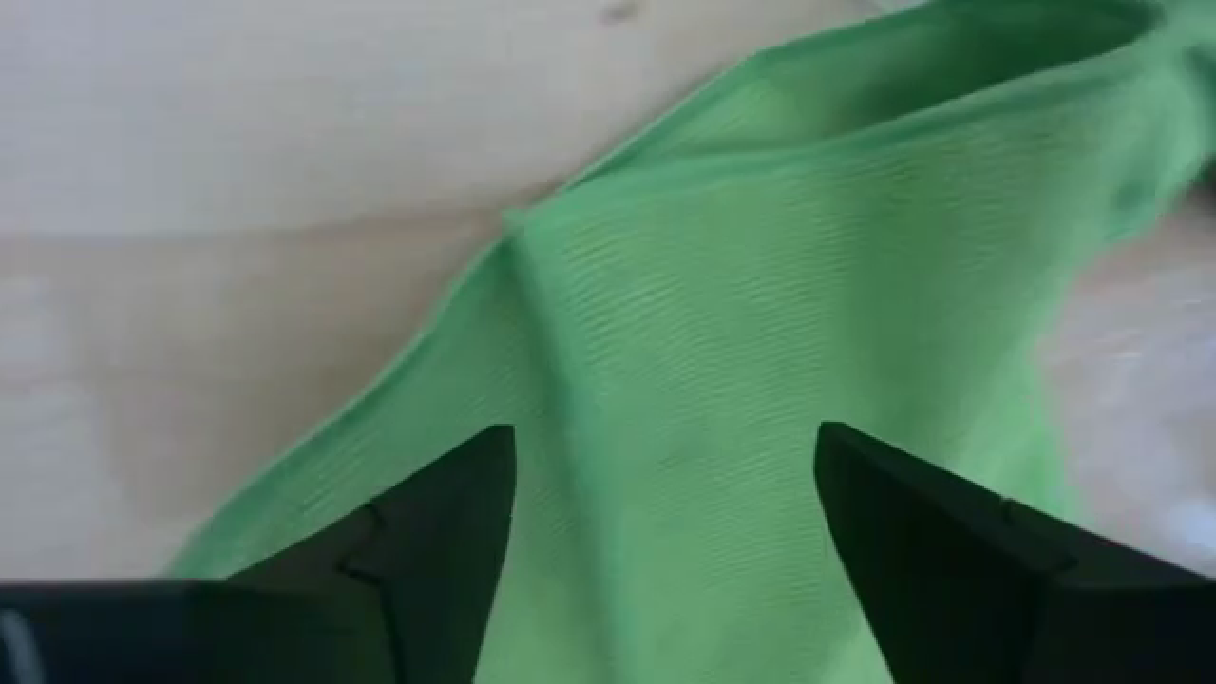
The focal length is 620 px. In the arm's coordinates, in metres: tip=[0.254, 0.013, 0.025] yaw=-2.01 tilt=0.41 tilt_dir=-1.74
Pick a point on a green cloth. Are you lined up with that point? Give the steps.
Green cloth: pixel (800, 268)
Going straight down, the gripper lands at: (611, 408)
Error right in the image ~ 0.048 m
Error up in the image ~ 0.028 m
Image right, in the arm's axes = (cos(yaw), sin(yaw)) = (cos(-2.01), sin(-2.01)) = (-0.425, -0.905)
Image up, in the arm's axes = (-sin(yaw), cos(yaw)) = (0.905, -0.425)
Move = error right * image right + error up * image up = 0.048 * (-0.425, -0.905) + 0.028 * (0.905, -0.425) = (0.005, -0.055) m
Target = tip + move = (0.254, 0.013) + (0.005, -0.055) = (0.259, -0.042) m
Length of the move = sqrt(0.005**2 + (-0.055)**2) = 0.055 m
Lined up (within 0.02 m)? 0.055 >= 0.02, so no
